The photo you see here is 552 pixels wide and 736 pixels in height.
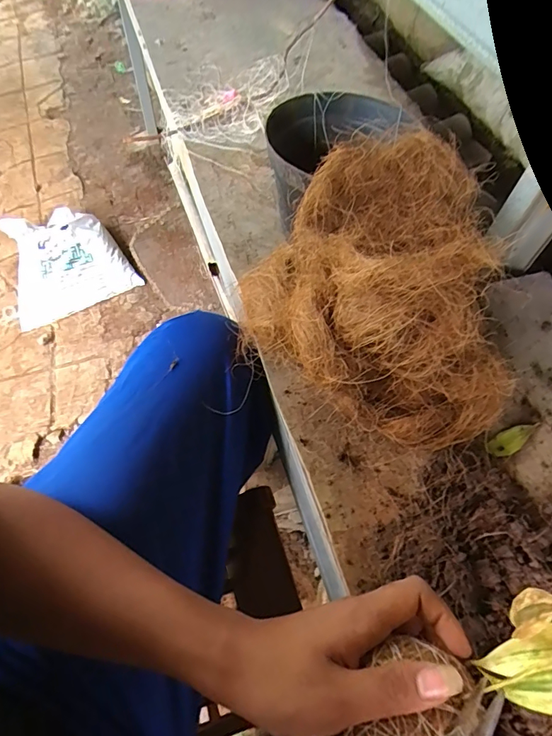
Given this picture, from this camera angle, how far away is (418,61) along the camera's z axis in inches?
50.04

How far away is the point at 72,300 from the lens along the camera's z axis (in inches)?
51.34

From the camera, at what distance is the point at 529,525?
38.3 cm

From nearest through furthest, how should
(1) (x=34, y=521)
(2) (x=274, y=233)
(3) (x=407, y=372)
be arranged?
1. (1) (x=34, y=521)
2. (3) (x=407, y=372)
3. (2) (x=274, y=233)

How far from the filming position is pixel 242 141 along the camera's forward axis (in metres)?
0.683

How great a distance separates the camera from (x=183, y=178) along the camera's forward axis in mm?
734

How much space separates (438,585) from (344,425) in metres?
0.155

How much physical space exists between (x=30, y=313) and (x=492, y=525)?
134.7cm

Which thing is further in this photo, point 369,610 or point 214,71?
point 214,71

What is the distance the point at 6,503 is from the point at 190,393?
0.176 m

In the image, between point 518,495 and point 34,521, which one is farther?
point 518,495

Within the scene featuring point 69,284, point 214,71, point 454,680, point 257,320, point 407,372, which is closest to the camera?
point 454,680

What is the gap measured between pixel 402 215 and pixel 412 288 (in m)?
0.110

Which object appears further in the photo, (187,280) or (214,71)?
(187,280)

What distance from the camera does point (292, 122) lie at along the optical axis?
1.705 feet

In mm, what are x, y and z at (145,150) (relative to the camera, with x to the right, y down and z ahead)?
(-464, -773, 1567)

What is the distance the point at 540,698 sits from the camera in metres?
0.221

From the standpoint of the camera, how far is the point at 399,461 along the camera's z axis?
0.421m

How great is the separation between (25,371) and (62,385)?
126mm

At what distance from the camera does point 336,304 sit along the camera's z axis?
0.371 metres

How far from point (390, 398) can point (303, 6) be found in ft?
2.990

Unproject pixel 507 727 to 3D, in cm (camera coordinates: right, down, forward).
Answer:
(16.0, 24.8, 30.5)

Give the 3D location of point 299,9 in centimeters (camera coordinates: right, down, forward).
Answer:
(4.6, -72.3, 89.0)
